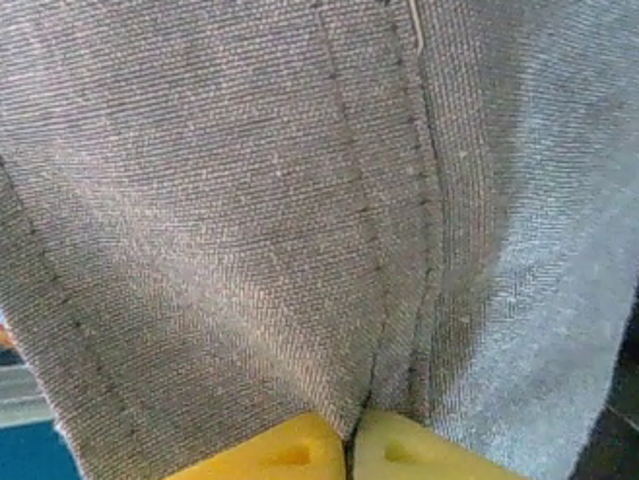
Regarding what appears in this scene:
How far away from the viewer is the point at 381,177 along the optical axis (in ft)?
0.29

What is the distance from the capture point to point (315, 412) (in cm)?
9.5

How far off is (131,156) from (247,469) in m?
0.04

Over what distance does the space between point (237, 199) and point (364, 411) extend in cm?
3.2

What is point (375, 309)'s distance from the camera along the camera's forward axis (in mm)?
95

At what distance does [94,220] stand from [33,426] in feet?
2.45

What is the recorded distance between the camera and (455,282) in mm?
101

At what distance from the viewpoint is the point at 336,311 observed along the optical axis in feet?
0.30

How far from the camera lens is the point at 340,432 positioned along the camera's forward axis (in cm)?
8.8

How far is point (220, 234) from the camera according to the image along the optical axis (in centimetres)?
8.6

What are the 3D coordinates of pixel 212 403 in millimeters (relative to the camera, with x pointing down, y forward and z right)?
(20, 95, -13)

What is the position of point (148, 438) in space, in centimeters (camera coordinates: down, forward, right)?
(2.4, 9.4, -2.1)

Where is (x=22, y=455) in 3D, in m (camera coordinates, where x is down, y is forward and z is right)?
(0.204, 0.746, -0.282)

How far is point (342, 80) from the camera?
81 millimetres

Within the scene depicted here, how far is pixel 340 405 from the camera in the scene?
0.10 meters

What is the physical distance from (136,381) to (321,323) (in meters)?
0.02

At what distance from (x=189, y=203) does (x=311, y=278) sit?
1.7 centimetres

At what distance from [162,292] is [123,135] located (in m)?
0.02
